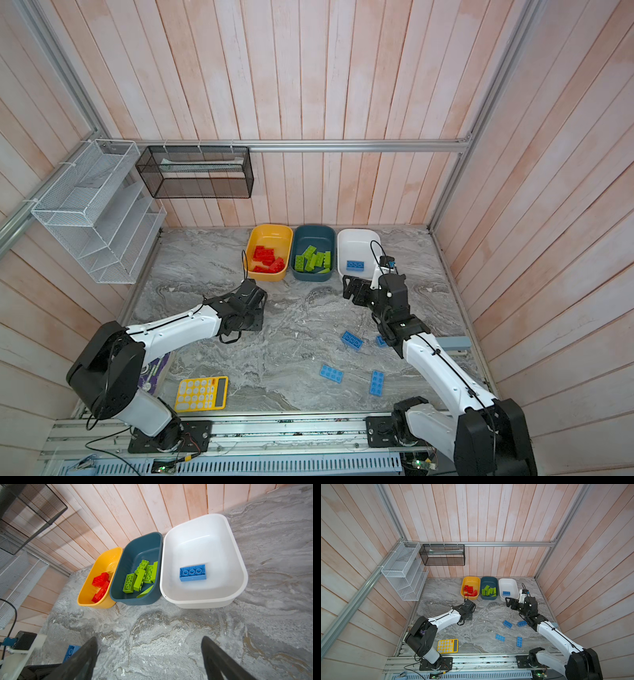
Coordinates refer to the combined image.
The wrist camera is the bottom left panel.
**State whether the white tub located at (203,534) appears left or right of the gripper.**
right

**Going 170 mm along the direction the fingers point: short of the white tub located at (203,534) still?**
yes

